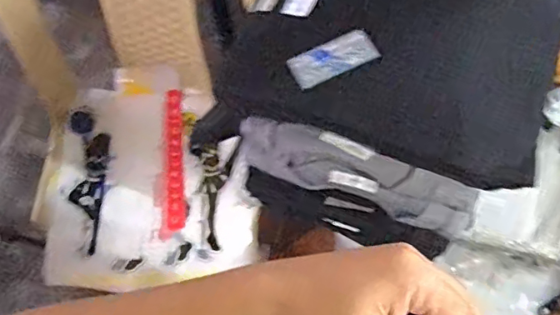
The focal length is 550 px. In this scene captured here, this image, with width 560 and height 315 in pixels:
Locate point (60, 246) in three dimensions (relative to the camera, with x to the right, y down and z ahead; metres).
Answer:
(-0.378, 0.153, 0.929)

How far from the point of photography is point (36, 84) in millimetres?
963

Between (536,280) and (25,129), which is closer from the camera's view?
(536,280)

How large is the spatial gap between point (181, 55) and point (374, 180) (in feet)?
2.099

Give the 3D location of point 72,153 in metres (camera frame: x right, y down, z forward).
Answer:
(-0.387, -0.007, 1.011)

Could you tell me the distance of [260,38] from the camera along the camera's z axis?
0.600 meters

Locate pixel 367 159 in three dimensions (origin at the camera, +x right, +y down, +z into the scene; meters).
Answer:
(0.076, 0.002, 0.475)

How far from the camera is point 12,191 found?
62.63 inches

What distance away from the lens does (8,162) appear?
5.148 feet

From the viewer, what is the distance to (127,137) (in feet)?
3.353

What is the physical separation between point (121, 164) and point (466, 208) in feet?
2.275

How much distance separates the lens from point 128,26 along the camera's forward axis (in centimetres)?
96.0

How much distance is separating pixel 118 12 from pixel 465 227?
700 mm

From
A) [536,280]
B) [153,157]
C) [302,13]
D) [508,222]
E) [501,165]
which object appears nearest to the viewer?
[501,165]

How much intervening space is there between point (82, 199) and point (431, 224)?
27.33 inches

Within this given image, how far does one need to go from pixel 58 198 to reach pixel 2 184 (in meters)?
0.725

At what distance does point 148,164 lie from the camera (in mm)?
1003

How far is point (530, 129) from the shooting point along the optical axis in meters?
0.463

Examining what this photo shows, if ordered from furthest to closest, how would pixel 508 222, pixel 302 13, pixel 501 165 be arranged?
pixel 508 222, pixel 302 13, pixel 501 165

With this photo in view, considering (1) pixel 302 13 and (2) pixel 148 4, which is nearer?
(1) pixel 302 13

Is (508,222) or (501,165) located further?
(508,222)

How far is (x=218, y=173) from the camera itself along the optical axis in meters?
0.994

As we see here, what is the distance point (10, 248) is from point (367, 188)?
1347 mm
